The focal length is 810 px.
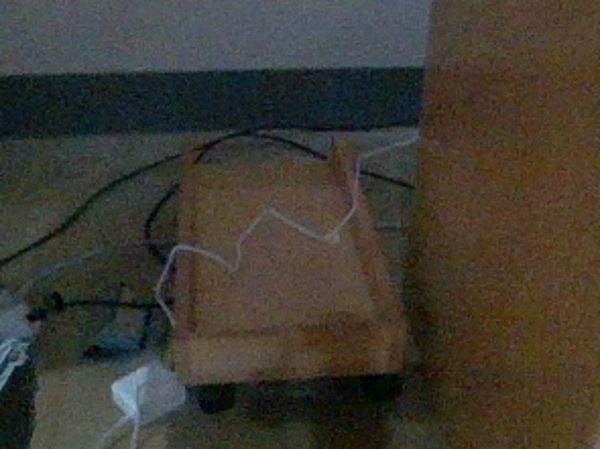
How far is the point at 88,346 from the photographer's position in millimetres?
1140

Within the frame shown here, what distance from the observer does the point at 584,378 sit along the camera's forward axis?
50.5cm

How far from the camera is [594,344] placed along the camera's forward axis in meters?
0.49

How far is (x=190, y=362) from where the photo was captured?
0.97 m

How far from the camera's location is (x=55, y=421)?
102.2cm

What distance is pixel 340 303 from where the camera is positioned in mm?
1138

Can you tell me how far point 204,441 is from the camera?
981 millimetres
